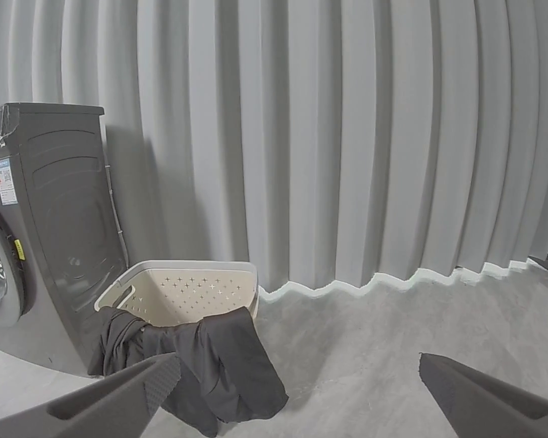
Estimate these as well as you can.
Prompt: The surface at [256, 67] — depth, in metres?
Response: Approx. 0.878 m

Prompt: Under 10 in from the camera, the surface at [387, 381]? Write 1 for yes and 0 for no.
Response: 0

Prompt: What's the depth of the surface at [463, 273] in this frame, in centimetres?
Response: Approx. 114.7 cm

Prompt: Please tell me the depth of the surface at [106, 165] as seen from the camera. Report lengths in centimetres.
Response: Approx. 85.2 cm

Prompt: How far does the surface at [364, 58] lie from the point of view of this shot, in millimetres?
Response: Approx. 855 mm

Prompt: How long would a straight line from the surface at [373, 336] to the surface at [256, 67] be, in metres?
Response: Approx. 1.067 m

